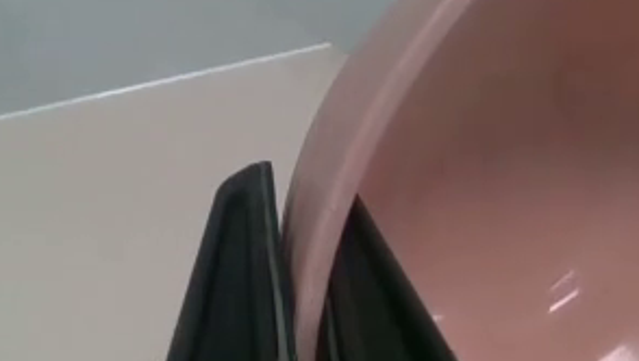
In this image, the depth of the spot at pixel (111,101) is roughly 71 cm.
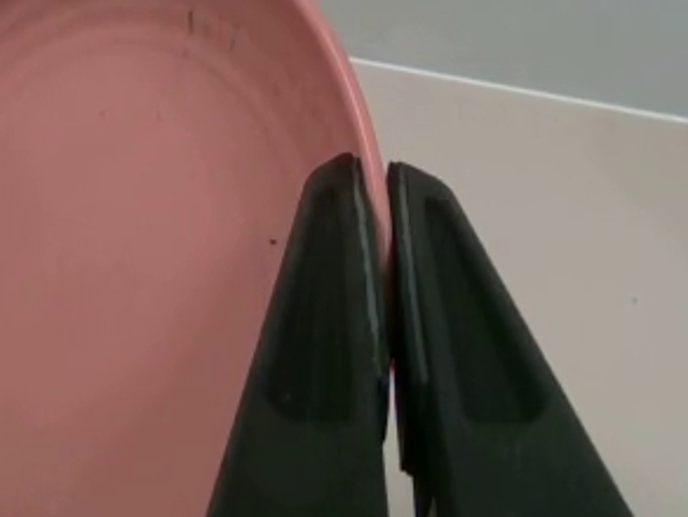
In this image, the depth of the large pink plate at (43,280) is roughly 18 cm.
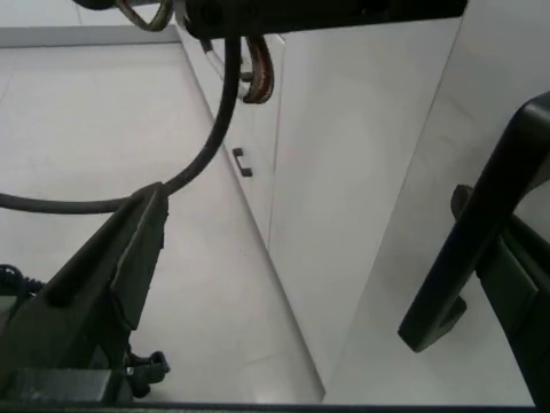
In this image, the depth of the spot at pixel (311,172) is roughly 47 cm.
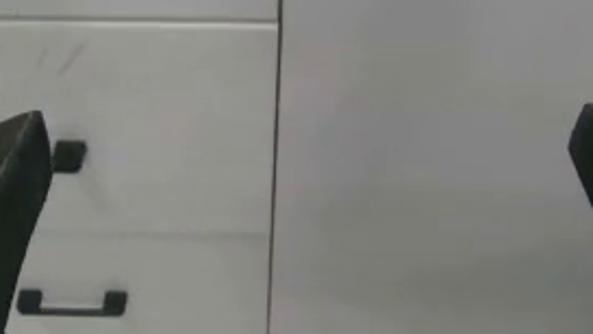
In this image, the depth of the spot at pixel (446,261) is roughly 62 cm.
